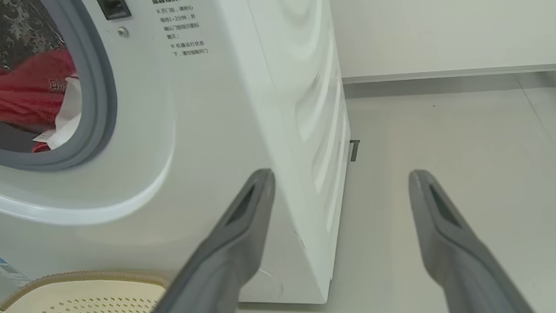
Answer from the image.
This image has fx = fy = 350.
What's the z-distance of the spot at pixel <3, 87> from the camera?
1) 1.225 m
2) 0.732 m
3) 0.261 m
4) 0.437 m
4)

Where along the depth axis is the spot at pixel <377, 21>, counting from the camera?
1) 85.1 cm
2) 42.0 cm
1)

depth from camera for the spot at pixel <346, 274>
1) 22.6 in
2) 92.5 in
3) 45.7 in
1)

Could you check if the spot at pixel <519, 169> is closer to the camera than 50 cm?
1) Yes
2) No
2)

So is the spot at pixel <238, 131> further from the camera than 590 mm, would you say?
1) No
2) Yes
1)

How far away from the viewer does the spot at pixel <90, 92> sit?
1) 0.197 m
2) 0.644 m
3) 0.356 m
3)

